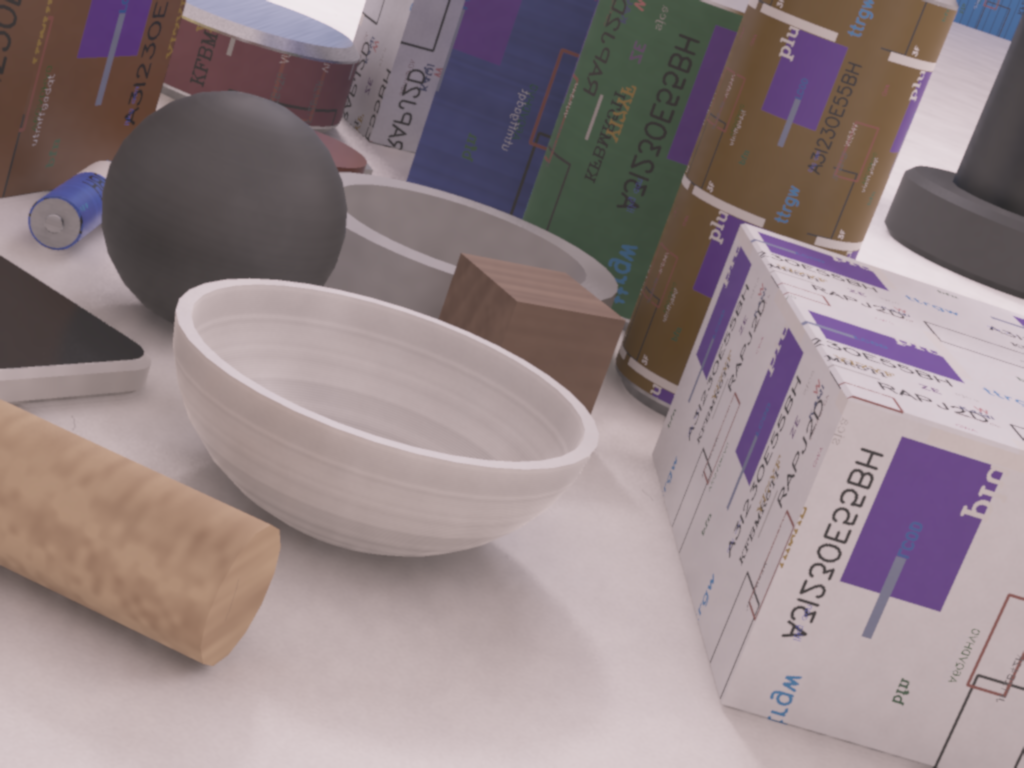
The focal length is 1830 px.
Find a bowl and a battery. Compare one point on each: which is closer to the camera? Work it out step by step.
Bowl: at (379, 395), depth ≈ 40.5 cm
Battery: at (69, 209), depth ≈ 46.6 cm
Compare the depths: 40.5 < 46.6
Answer: bowl
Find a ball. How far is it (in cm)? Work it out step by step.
Location: (221, 199)
Opposite edges: (102, 229), (337, 170)
Span in pixels = √((337 − 102)² + (229 − 170)²) = 242 px
True span ≈ 5.7 cm
Depth = focal length × true span ÷ span in pixels = 1830 × 5.7 ÷ 242 = 43.1 cm
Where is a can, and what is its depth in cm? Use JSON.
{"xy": [263, 58], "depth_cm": 66.8}
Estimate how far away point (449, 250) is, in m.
0.57
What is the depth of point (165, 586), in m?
0.29
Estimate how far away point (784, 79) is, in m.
0.48
